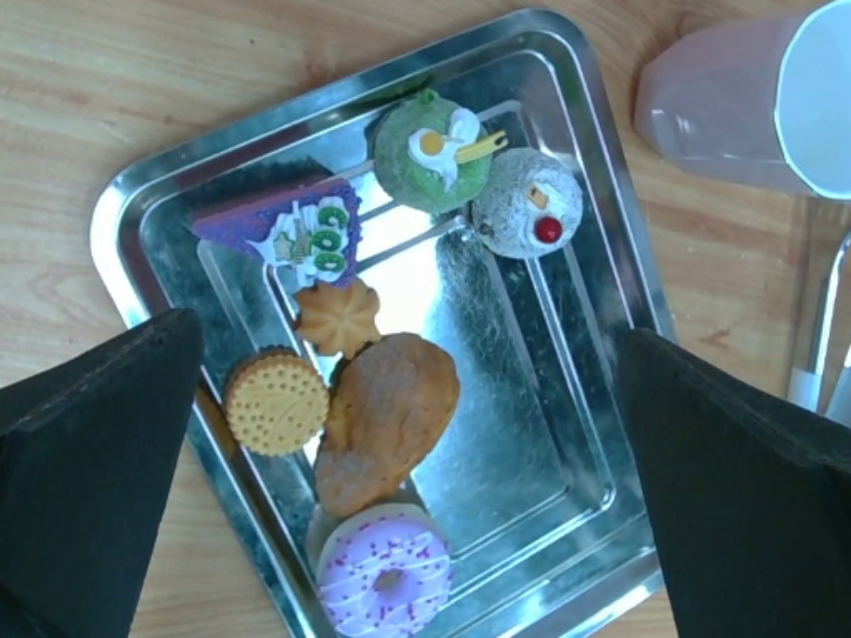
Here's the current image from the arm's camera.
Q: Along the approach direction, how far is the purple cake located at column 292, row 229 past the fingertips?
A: 11.7 cm
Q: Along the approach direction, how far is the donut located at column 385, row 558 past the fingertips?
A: 2.6 cm
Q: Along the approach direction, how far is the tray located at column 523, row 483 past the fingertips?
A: 7.6 cm
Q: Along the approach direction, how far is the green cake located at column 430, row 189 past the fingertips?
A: 14.9 cm
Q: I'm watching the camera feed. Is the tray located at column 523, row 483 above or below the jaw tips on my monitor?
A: below
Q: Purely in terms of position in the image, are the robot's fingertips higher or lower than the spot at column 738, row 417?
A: higher
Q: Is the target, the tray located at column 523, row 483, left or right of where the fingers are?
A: right
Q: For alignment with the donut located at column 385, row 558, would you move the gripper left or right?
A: left
